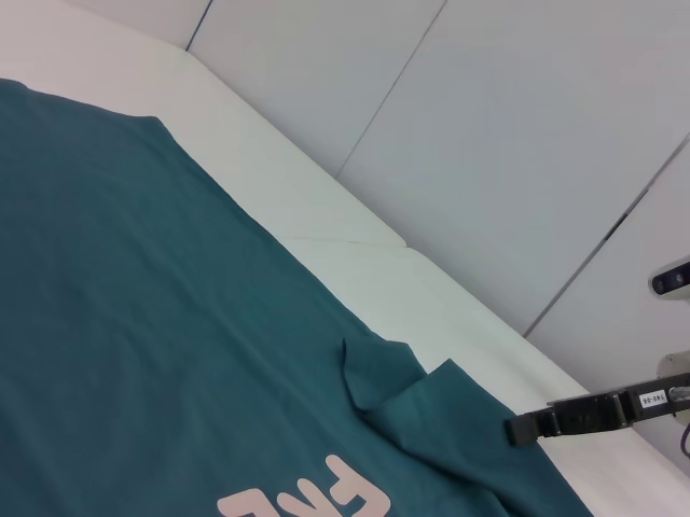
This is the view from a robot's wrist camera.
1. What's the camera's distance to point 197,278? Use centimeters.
~49.4 cm
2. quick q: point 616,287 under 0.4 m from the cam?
no
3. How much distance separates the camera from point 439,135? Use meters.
~0.965 m
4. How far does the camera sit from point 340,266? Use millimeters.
~703 mm
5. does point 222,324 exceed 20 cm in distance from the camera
yes
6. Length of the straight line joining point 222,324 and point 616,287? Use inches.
~23.0 in
